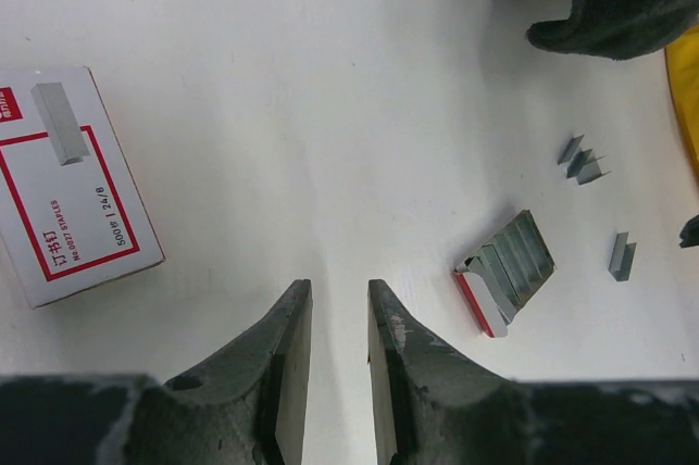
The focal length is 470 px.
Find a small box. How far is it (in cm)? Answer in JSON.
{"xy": [28, 115], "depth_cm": 13.8}
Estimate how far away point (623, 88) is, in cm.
39.9
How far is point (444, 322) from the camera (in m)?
0.231
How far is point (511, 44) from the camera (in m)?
0.314
